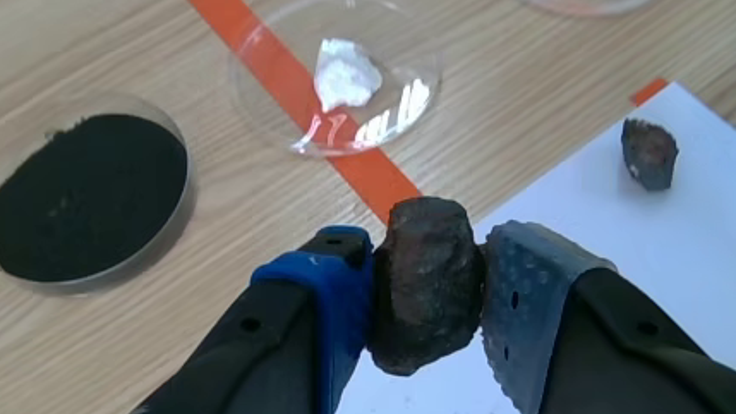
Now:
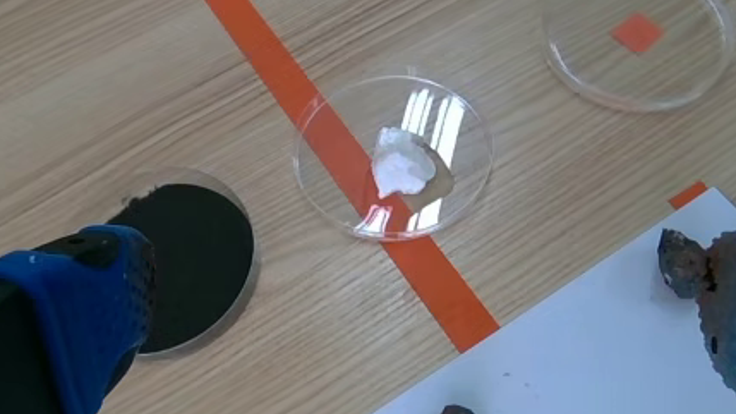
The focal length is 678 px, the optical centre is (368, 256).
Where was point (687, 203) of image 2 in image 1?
[648, 99]
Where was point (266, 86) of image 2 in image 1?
[200, 14]
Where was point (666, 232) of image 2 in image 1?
[629, 121]
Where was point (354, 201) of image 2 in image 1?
[296, 118]
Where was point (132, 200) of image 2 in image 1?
[57, 133]
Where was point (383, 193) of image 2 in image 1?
[327, 106]
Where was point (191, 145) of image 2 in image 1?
[120, 75]
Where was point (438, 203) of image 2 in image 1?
[386, 114]
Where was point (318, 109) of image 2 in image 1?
[255, 32]
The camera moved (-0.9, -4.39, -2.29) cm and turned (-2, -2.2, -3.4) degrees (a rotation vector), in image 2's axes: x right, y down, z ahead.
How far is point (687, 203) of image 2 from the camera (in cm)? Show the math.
Match in image 1: (648, 99)
Lens distortion: small
Without the rotation = (648, 99) rotated by (2, 2.2, 3.4) degrees = (691, 89)
Parallax in y = 89 − 203 = -114 px
Pixels from centre = 89 − 256 = -167 px
Depth = (focal length × move down − pixels from centre × move ahead) / parallax = (678 × (-4.39) − (-167) × (-2.29)) / (-114) = (-2976.42 − 382.43) / (-114) = -3358.85 / (-114) = 29.5 cm
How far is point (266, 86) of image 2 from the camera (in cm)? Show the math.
Match in image 1: (200, 14)
Lens distortion: small
Without the rotation = (200, 14) rotated by (2, 2.2, 3.4) degrees = (241, -20)
Parallax in y = -20 − 86 = -106 px
Pixels from centre = -20 − 256 = -276 px
Depth = (focal length × move down − pixels from centre × move ahead) / parallax = (678 × (-4.39) − (-276) × (-2.29)) / (-106) = (-2976.42 − 632.04) / (-106) = -3608.46 / (-106) = 34.0 cm
